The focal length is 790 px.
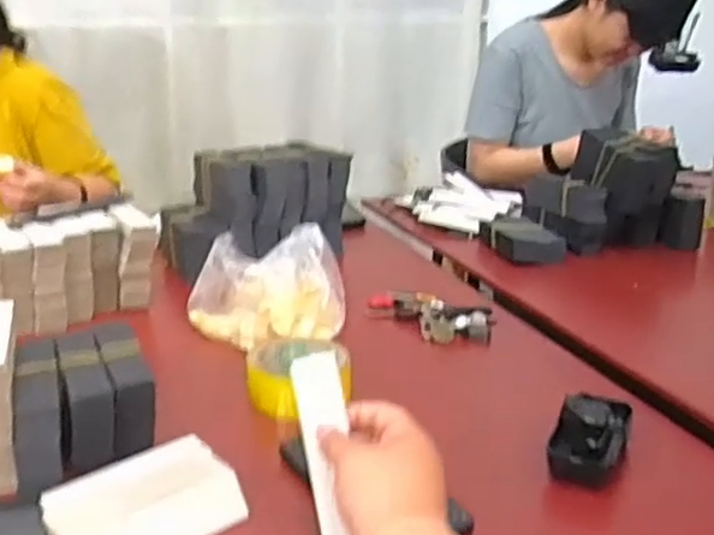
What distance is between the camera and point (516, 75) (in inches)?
62.73

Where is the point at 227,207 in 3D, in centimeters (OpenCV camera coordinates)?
(-17.0, -7.9, 102.7)

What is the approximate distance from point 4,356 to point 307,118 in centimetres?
148.9

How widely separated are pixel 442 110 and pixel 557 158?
1.893 ft

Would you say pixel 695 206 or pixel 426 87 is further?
pixel 426 87

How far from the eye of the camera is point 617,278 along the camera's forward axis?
110.2cm

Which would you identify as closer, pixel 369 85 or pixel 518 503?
pixel 518 503

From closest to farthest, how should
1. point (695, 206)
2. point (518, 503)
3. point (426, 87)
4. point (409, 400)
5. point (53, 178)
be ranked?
point (518, 503), point (409, 400), point (695, 206), point (53, 178), point (426, 87)

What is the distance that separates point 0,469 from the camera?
1.978 ft

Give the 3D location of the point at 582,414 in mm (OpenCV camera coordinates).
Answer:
(183, 119, 657)

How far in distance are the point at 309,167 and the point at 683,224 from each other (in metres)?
0.526

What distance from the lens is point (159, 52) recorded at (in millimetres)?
1858

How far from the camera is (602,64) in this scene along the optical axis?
5.451 ft

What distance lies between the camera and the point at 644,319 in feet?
3.794

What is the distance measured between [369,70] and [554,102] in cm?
58.0

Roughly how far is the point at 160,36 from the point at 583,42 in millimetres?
965

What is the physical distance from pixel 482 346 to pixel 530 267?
0.247m

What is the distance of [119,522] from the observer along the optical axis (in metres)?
0.532

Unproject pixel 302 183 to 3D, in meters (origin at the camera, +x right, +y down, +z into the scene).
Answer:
(-0.074, -0.114, 1.059)

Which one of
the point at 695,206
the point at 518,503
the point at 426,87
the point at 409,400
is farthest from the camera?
the point at 426,87

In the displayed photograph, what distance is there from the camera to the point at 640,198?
109.7 centimetres

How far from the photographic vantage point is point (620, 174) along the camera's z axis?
108.5cm
